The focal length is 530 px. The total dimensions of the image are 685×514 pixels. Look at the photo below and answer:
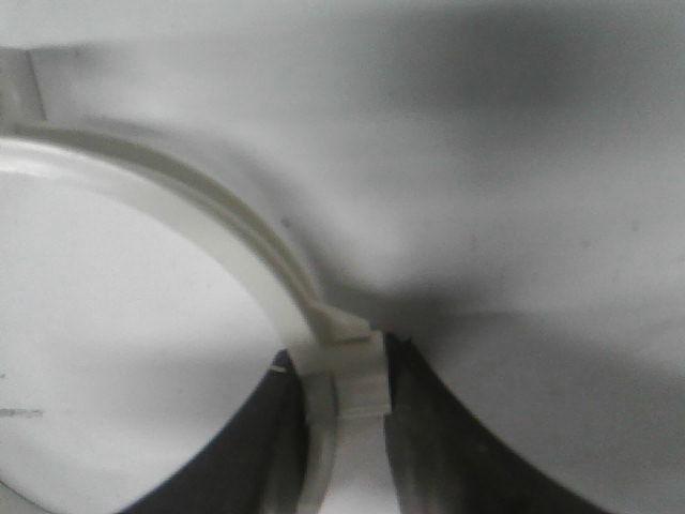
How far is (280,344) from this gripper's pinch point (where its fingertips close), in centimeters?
2.1

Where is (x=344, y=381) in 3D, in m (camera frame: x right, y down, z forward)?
(0.001, 0.028, 0.109)

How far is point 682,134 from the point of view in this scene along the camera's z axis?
0.106 metres

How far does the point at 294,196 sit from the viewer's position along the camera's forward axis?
4.74 inches

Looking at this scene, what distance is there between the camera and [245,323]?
12.4cm

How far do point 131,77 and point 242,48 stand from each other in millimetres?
27

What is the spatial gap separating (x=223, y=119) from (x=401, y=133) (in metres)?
0.040

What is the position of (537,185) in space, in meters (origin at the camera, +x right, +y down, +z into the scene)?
(0.042, -0.012, 0.112)

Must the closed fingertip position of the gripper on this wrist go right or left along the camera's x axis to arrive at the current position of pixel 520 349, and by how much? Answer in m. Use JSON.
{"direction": "right", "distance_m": 0.039}

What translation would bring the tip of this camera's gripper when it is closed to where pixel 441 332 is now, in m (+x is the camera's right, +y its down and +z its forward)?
(0.021, -0.011, 0.007)

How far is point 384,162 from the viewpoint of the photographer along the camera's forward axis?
0.116 metres

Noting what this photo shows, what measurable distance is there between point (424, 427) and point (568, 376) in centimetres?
5.6

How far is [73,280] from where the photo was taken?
0.129 meters

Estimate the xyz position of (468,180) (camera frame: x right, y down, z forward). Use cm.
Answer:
(2.8, -1.4, 11.4)

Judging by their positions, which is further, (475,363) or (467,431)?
(475,363)

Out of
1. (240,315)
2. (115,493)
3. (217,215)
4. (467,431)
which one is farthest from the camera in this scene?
(115,493)

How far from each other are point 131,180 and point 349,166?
45 millimetres

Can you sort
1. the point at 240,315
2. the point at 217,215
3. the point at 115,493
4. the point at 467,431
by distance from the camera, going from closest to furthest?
1. the point at 467,431
2. the point at 217,215
3. the point at 240,315
4. the point at 115,493

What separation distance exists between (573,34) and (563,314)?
0.192ft

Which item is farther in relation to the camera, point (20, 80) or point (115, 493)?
point (115, 493)

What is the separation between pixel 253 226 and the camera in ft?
0.368

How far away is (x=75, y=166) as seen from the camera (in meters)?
0.101

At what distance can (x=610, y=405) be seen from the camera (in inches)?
4.81

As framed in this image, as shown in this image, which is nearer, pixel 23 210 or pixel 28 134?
pixel 28 134

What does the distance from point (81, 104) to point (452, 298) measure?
0.314ft

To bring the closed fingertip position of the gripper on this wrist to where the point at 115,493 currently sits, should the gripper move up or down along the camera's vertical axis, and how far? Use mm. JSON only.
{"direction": "down", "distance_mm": 36}

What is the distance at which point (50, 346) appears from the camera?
13.4 cm
